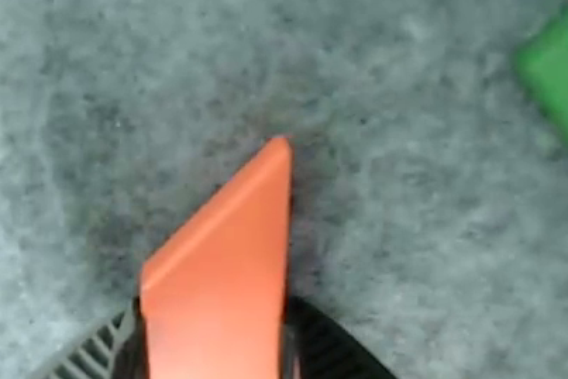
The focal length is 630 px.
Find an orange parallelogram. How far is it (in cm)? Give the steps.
Pixel: (213, 283)
Endpoints: (142, 310), (283, 320)
Apparent size = sqrt((283 - 142)^2 + (320 - 310)^2) = 141 px
Physical size: about 2.5 cm
Depth = focal length * physical size / apparent size = 630 * 2.5 / 141 = 11.2 cm
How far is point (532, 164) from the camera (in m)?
0.109
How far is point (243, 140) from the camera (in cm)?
10.7
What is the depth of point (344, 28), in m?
0.100
